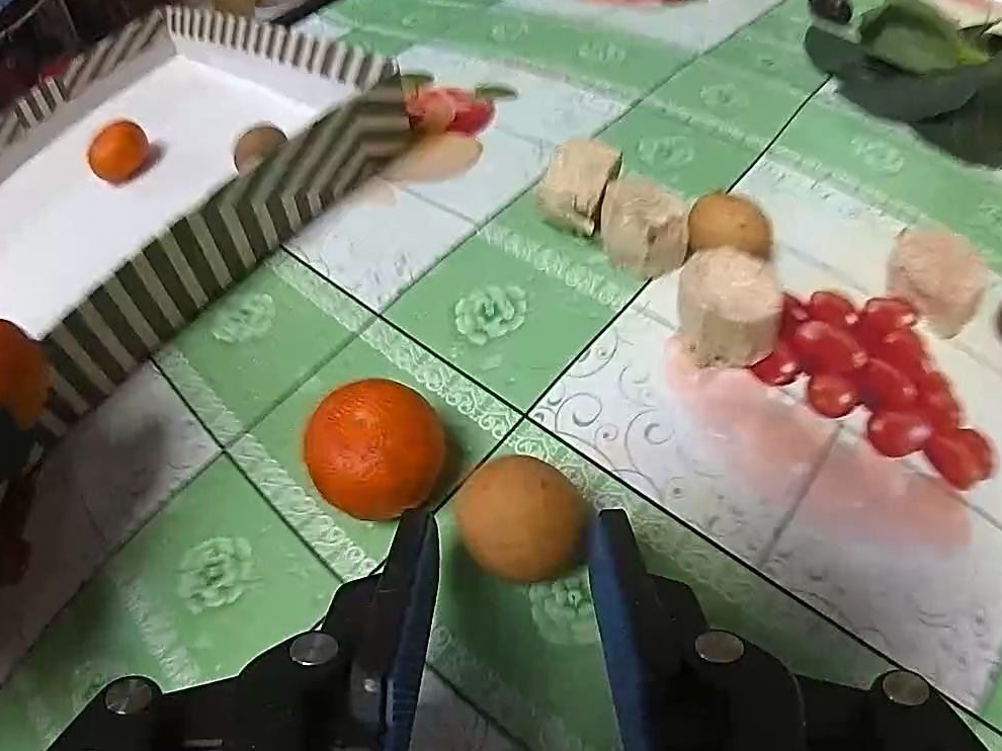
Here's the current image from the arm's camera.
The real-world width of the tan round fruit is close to 3 centimeters.
